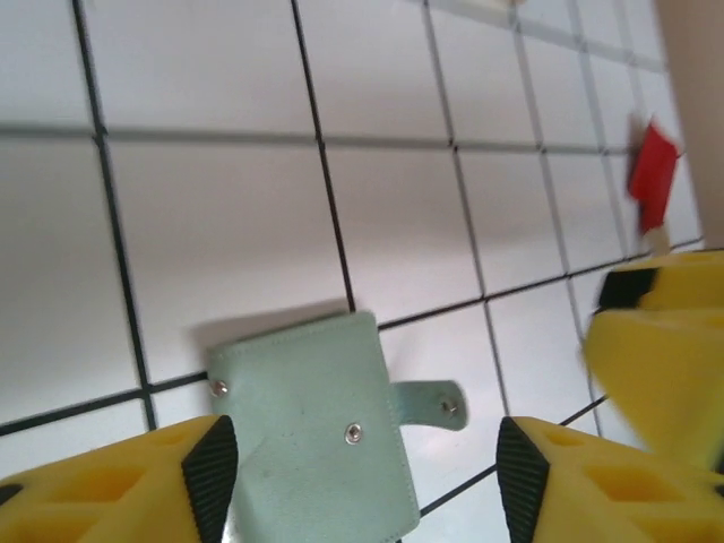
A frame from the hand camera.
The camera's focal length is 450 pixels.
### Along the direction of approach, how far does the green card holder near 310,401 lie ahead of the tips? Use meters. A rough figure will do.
Roughly 0.09 meters ahead of the tips.

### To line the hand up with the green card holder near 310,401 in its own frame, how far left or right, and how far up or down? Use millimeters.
It's 24 millimeters left and 70 millimeters down.

